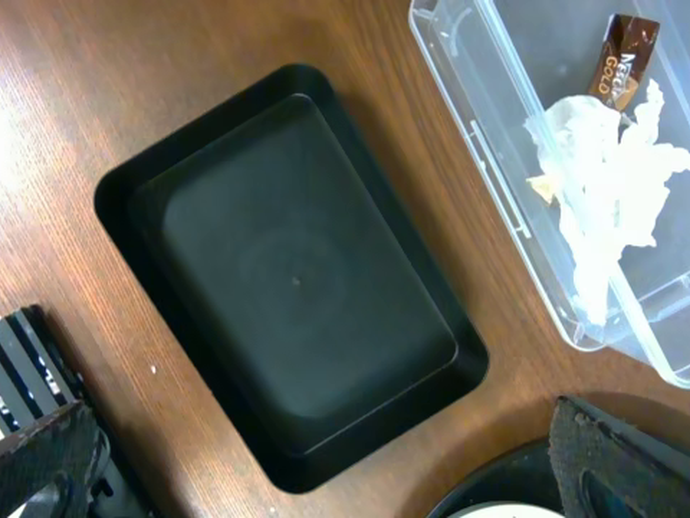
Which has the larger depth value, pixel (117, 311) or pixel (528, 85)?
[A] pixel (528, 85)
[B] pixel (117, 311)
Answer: B
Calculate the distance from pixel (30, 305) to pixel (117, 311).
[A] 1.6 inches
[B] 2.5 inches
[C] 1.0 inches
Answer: B
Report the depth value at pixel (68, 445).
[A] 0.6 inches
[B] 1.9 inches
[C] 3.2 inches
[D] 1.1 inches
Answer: C
